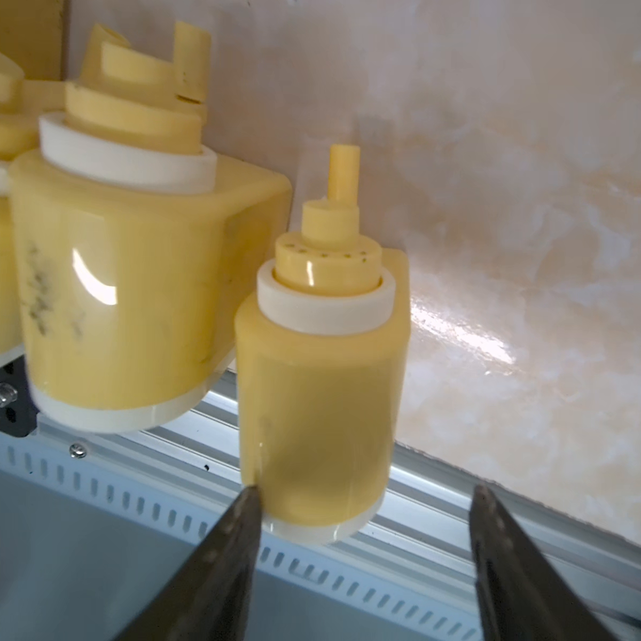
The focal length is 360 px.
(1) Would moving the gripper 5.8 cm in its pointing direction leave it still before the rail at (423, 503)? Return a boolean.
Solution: True
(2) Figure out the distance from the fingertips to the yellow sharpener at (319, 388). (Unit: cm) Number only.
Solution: 3.9
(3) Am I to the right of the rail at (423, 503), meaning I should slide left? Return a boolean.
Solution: False
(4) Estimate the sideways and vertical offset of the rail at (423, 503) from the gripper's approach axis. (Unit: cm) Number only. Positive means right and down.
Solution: 3.2, 9.9
